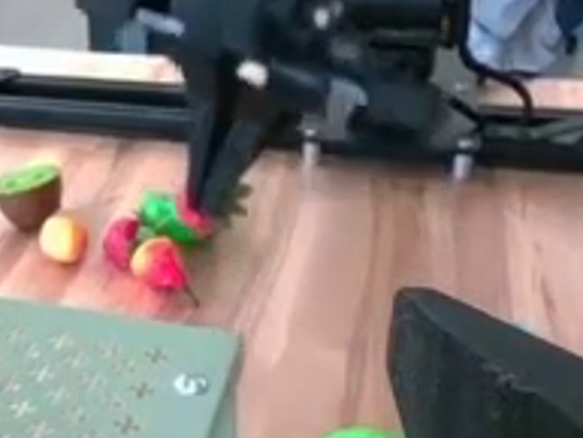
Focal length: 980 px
> Depth estimate for the spot at pixel x=360, y=415, please. Tell me briefly.
51.7 cm.
> How big is the depth gap between the spot at pixel x=86, y=225 and the spot at pixel x=342, y=412? Tell me briefly.
The gap is 14.9 cm.
> Estimate how far from the lens the spot at pixel x=61, y=116 is. Tell me briefly.
I'd estimate 79.5 cm.
> Check whether the distance from the camera to the spot at pixel x=140, y=4 exceeds 100 cm.
No.
> How much farther into the scene does the spot at pixel x=472, y=98 lie than the spot at pixel x=472, y=400? Tell me briefly.
About 72.3 cm.
> Straight-line distance, the spot at pixel x=472, y=400 to the spot at pixel x=360, y=415? Tell me briefly.
About 43.0 cm apart.
